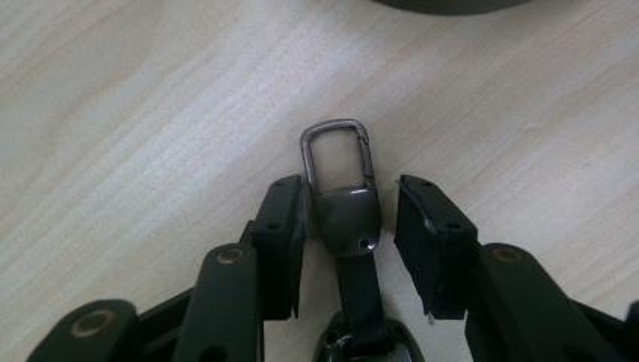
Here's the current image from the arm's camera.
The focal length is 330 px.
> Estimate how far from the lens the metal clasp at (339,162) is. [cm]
roughly 10.8 centimeters
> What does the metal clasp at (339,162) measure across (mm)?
roughly 20 millimeters
